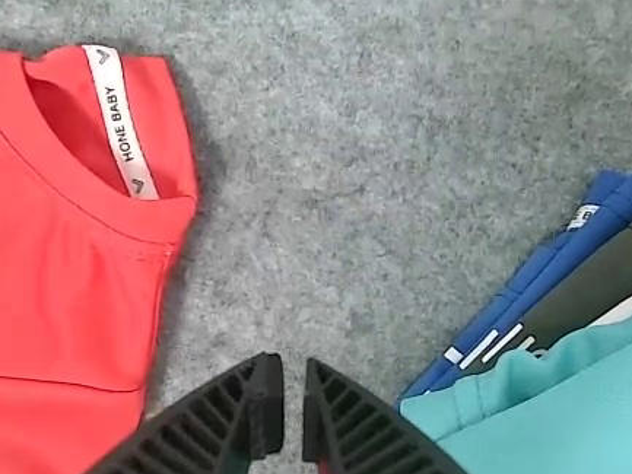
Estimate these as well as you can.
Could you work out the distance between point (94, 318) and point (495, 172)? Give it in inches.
Just about 6.2 inches.
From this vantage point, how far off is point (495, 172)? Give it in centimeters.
I'd estimate 25.1 centimeters.
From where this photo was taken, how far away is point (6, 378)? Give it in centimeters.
24.2 centimeters, roughly.
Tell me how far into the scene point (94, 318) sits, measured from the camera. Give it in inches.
9.4 inches from the camera.
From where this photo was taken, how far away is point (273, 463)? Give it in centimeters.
Maybe 26.0 centimeters.
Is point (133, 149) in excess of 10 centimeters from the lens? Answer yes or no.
Yes
